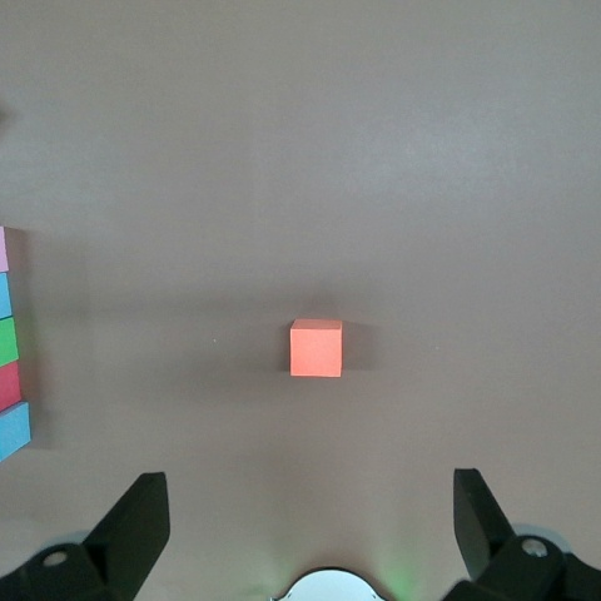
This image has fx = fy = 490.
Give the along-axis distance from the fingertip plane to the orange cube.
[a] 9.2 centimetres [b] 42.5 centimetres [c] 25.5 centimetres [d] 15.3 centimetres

b

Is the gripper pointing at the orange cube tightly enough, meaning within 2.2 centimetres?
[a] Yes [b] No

b

